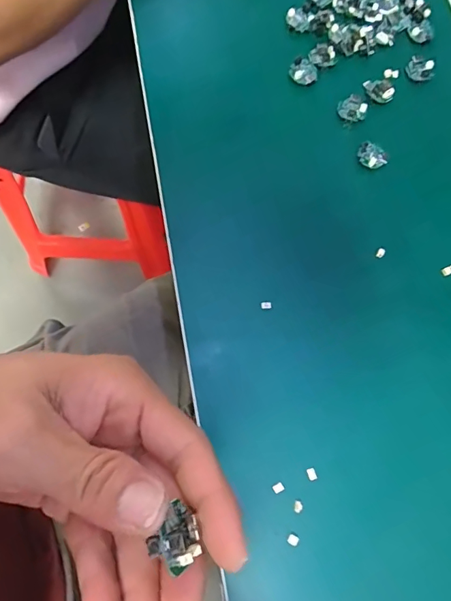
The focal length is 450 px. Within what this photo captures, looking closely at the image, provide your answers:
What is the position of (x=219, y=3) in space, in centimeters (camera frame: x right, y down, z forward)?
(-0.5, -27.4, 41.5)

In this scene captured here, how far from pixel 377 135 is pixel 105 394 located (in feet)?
1.033

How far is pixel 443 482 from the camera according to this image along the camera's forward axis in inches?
11.79

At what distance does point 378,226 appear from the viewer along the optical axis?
0.353 meters

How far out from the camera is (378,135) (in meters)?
0.376

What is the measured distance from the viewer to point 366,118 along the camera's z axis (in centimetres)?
37.9

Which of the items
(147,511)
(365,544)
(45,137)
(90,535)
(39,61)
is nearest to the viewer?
(147,511)

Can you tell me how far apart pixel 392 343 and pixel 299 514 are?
13.6cm

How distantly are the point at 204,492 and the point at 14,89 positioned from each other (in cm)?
50.5

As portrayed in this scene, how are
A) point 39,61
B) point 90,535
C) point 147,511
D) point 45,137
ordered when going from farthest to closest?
point 45,137 > point 39,61 > point 90,535 > point 147,511

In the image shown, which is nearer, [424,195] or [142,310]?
[424,195]

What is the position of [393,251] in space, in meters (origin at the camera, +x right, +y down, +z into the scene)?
(0.129, -0.038, 0.347)

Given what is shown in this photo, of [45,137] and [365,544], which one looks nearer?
[365,544]

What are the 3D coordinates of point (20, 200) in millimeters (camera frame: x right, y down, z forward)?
(-414, -201, 909)

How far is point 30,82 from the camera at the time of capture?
50.6cm

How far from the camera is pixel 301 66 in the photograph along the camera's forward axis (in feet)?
1.274

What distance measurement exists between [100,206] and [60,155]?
1.903 ft

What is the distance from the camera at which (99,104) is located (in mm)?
530

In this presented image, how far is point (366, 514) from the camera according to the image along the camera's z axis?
0.291 metres

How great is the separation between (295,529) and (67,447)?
0.184 m

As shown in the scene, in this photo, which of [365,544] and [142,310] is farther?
[142,310]

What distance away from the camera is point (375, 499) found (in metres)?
0.294

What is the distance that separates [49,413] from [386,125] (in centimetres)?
34.7
